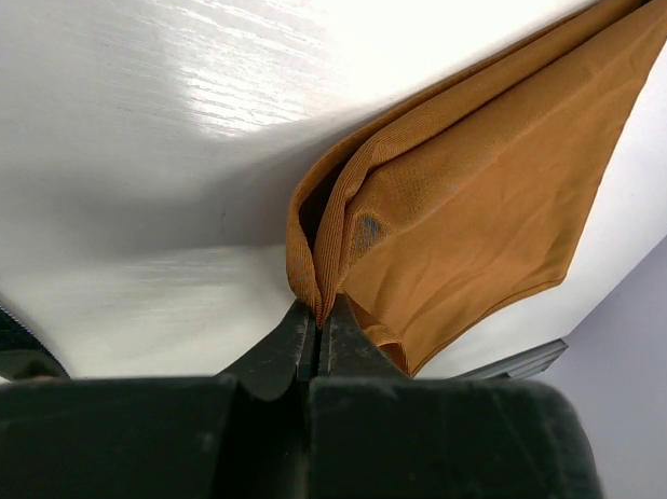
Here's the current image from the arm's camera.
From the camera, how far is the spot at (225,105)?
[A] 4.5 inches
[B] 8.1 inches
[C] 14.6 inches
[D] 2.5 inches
A
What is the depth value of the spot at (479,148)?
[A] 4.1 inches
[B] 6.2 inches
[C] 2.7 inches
B
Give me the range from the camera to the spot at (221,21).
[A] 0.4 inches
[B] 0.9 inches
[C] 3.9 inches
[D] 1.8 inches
C
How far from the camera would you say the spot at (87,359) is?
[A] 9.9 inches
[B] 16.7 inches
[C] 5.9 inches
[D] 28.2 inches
C
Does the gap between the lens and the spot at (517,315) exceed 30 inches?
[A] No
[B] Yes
A
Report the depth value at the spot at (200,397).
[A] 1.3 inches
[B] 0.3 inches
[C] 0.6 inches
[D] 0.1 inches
A
